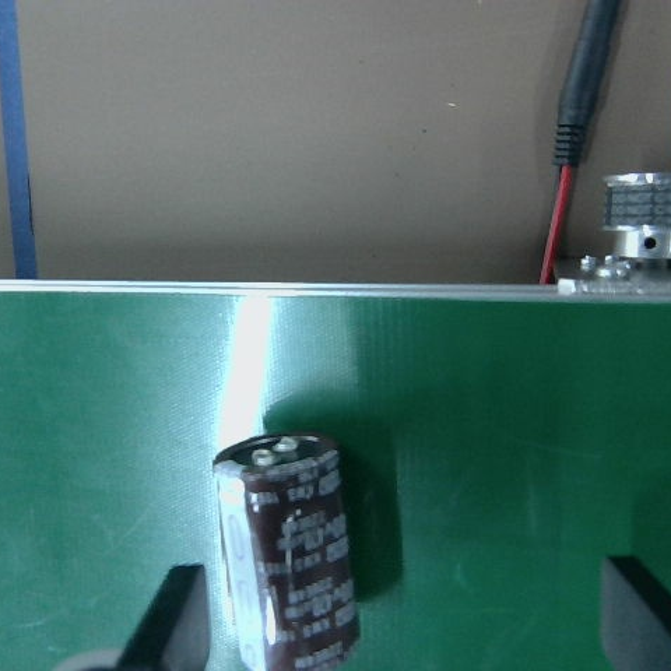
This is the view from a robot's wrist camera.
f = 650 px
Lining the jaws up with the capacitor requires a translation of 1 in left and 1 in up.
